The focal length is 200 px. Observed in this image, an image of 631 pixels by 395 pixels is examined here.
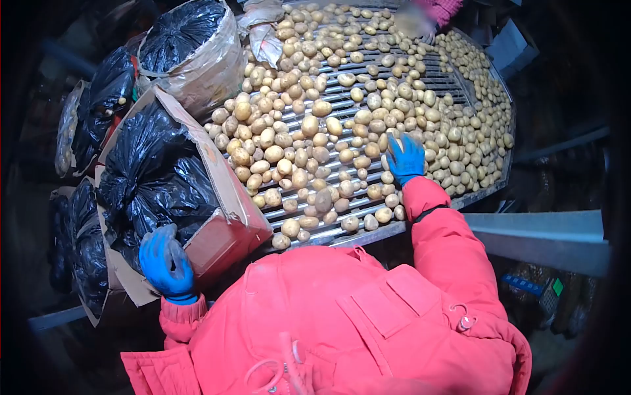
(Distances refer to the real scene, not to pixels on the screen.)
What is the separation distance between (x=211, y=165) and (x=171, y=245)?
14.1 centimetres

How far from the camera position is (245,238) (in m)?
0.351

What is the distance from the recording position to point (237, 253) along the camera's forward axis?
0.368 metres

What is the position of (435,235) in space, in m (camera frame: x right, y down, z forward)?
(0.234, 0.078, 0.319)

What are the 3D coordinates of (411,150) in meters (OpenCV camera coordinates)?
(0.266, -0.115, 0.474)

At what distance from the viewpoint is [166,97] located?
351 mm

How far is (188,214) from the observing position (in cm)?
30.7

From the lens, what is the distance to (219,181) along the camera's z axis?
0.295 m

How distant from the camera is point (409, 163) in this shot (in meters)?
0.477

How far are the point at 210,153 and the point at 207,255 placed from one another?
17.6cm

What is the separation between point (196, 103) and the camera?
18.79 inches

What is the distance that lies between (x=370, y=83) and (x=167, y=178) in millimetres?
612

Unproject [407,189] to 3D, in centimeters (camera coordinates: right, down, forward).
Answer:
(24.5, -1.1, 46.5)

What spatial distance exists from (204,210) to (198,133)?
0.486ft

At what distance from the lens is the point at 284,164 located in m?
0.534

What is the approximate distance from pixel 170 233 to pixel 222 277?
172 millimetres

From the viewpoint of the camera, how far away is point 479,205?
497 mm

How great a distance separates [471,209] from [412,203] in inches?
12.24
